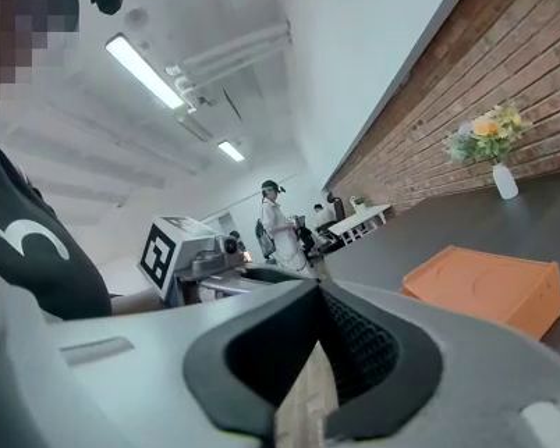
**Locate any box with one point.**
(485,288)

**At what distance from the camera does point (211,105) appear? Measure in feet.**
The range from the camera to point (211,105) is 7.6 feet.

